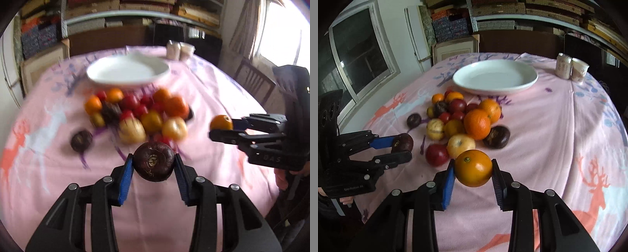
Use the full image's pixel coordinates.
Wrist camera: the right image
will need to grip the orange fruit near <473, 168>, how wide is it
[centimetres]
Approximately 3.4 cm.
Who is nearer to the camera, the empty white plate near <495, 76> or the lone dark fruit near <414, 120>?
The lone dark fruit.
